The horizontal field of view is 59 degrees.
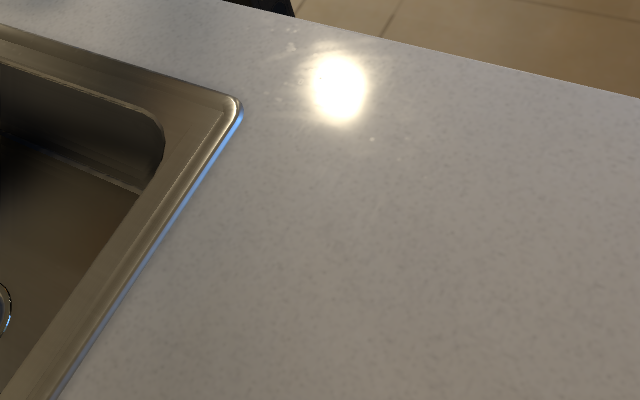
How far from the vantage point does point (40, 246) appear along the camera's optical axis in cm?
62.9

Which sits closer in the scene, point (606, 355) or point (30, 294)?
point (606, 355)

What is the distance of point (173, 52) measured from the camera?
486mm

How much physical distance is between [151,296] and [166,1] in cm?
28.7

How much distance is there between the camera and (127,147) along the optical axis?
1.791ft

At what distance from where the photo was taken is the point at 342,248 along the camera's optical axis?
36.4 centimetres

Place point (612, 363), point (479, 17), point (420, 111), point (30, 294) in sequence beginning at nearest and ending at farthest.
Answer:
point (612, 363), point (420, 111), point (30, 294), point (479, 17)

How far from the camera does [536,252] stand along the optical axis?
0.337m

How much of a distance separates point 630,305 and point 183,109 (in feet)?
1.099

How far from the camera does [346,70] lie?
0.436 m

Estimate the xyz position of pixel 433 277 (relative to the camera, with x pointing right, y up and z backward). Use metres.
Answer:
(0.068, -0.047, -0.343)

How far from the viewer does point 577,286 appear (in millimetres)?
323

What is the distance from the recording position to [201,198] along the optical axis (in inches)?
15.99

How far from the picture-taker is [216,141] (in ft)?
1.389

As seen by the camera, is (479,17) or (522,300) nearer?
(522,300)

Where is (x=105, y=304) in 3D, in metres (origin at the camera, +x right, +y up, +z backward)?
(-0.141, -0.069, -0.376)

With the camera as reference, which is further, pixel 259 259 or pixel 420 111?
pixel 420 111

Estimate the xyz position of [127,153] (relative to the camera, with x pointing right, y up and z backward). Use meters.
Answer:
(-0.189, 0.046, -0.560)

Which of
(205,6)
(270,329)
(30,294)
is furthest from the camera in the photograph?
(30,294)

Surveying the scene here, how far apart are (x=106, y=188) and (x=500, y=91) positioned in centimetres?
45.2

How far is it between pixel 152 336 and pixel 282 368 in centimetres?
8.9

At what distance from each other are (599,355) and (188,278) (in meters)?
0.249

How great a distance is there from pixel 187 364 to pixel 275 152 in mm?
157
